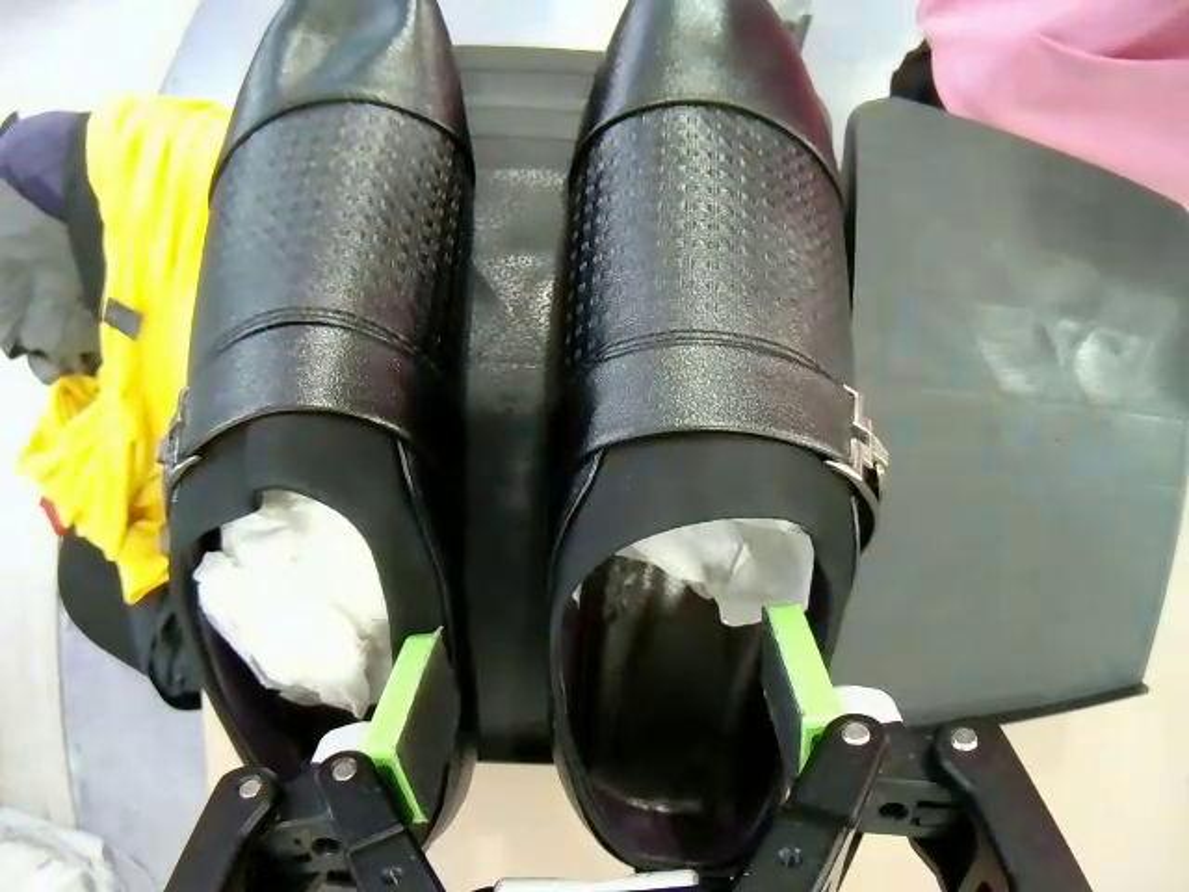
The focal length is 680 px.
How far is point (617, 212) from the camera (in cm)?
15.3
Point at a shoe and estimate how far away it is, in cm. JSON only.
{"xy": [708, 398], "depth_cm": 13.3}
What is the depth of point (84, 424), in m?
0.581
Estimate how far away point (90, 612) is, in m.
0.701
